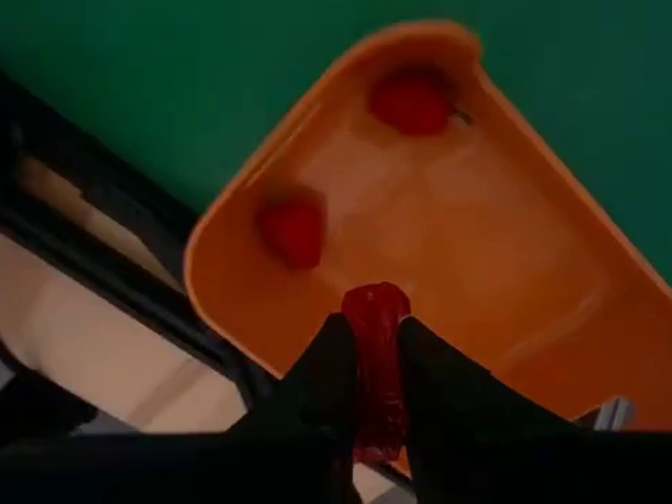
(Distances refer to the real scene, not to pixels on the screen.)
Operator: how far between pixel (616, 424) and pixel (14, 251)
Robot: My estimate is 328 mm.
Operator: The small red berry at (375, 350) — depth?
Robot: It's 92 mm away.
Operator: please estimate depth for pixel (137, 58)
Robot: It's roughly 216 mm from the lens.
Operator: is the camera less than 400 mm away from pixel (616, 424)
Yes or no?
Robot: Yes
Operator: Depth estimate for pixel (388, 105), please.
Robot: It's about 201 mm away.
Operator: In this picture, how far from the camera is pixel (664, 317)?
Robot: Pixel (664, 317) sits about 207 mm away.
